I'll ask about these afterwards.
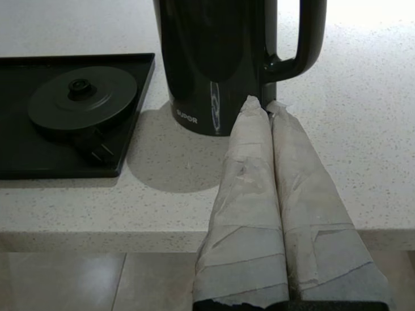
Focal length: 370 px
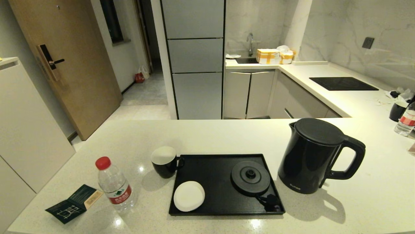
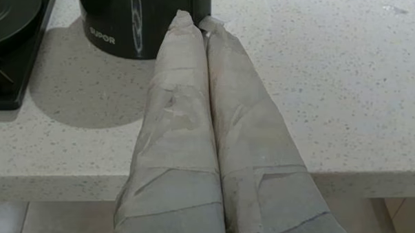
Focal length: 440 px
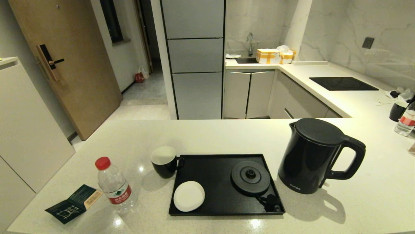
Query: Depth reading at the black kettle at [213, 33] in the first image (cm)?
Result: ~34.3 cm.
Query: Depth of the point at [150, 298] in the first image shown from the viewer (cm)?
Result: ~119.8 cm.
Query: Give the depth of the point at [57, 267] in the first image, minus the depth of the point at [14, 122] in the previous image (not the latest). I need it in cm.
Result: 93.2 cm.
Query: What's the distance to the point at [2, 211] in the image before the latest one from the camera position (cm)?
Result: ~123.9 cm.
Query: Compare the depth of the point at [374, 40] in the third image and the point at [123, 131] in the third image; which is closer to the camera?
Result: The point at [123, 131] in the third image.
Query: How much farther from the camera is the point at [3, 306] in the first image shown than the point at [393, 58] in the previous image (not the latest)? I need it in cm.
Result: 79.6 cm.
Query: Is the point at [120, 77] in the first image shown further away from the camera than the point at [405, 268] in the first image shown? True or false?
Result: False.
